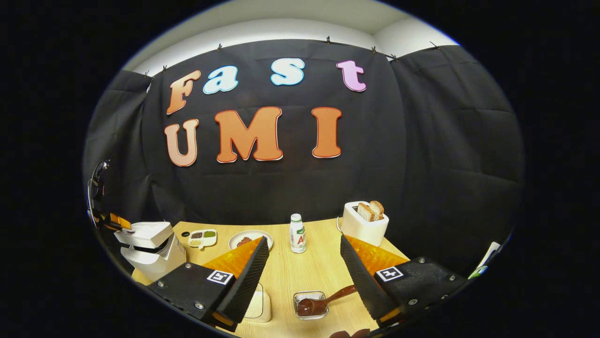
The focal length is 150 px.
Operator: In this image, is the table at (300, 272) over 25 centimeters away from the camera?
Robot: Yes
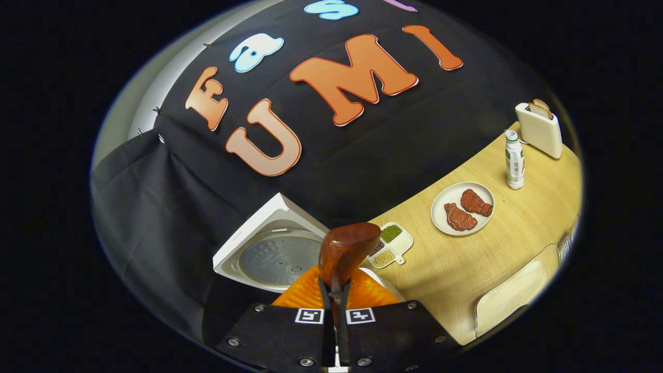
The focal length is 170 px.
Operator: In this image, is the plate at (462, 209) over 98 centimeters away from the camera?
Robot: No
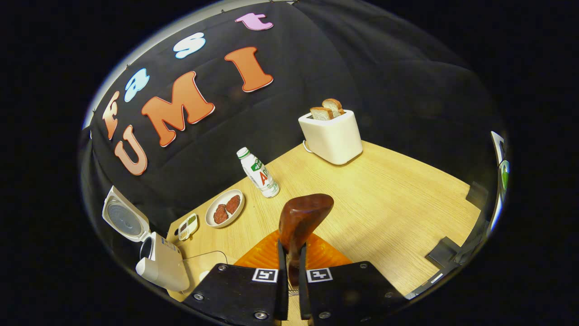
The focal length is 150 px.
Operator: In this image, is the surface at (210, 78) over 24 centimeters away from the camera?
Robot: Yes
